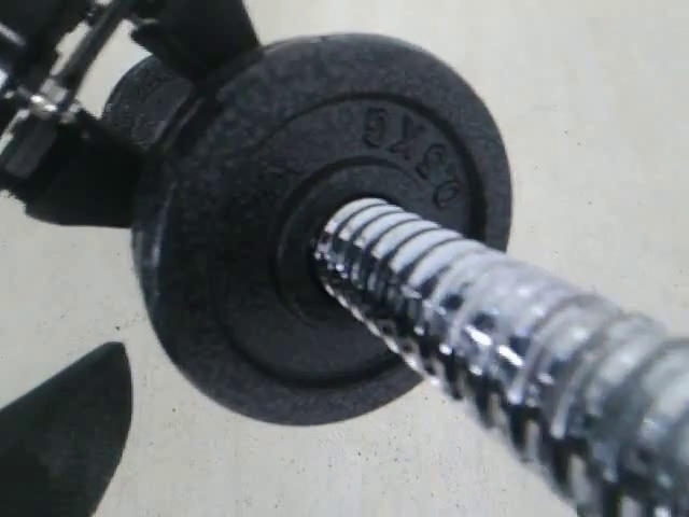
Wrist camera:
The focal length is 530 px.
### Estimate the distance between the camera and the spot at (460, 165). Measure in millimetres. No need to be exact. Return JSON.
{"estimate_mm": 125}

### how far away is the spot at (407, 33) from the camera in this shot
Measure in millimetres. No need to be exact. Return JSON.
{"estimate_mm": 412}

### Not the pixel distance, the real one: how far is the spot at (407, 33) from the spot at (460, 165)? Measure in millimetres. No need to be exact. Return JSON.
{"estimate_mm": 320}

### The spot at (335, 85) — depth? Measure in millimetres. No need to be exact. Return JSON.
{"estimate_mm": 106}

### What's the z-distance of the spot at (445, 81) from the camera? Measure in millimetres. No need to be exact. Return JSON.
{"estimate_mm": 116}

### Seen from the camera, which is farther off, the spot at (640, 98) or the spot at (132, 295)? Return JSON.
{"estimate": "spot at (640, 98)"}

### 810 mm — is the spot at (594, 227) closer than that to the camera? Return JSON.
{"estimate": true}

